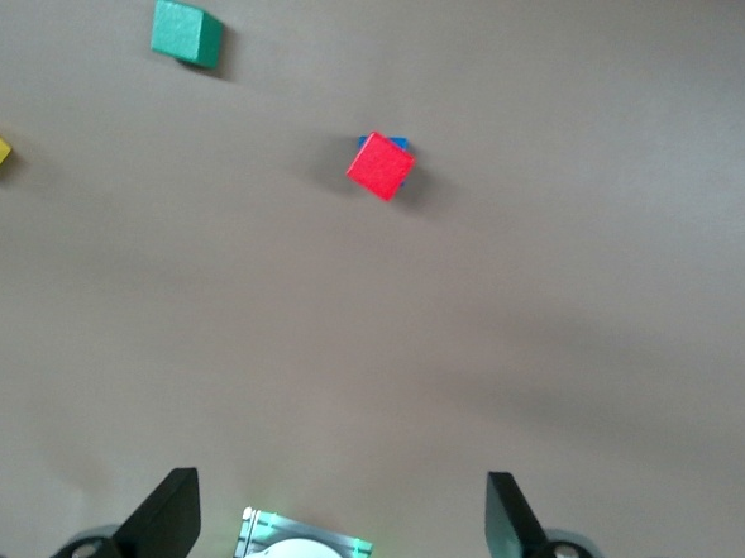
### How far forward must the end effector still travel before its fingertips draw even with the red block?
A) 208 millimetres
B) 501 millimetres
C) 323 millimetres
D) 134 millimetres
C) 323 millimetres

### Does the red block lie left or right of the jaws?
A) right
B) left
A) right

